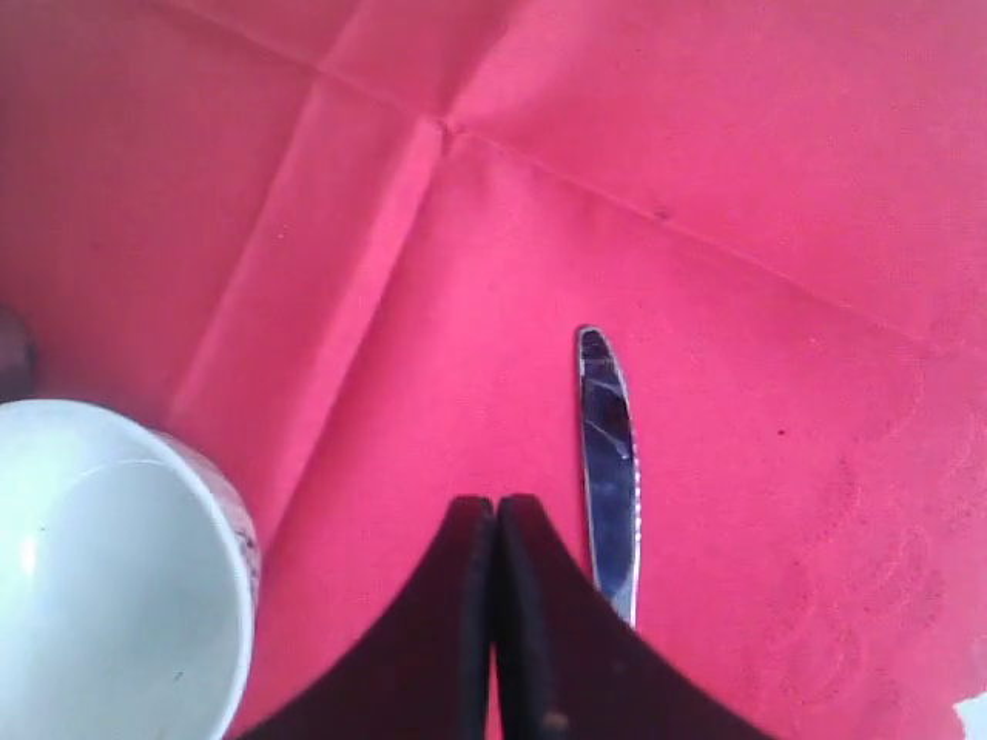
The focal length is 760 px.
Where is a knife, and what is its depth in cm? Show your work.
Position in the image: (611, 477)
Opposite edges: (583, 477), (639, 474)
Size in pixels = √((639 − 583)² + (477 − 474)²) = 56 px
Actual size ≈ 1.8 cm
Depth = focal length × actual size ÷ size in pixels = 760 × 1.8 ÷ 56 = 24.4 cm
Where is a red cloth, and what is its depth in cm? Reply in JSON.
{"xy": [313, 235], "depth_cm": 26.7}
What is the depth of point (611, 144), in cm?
24.8
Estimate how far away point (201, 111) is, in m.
0.273
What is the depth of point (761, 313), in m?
0.242
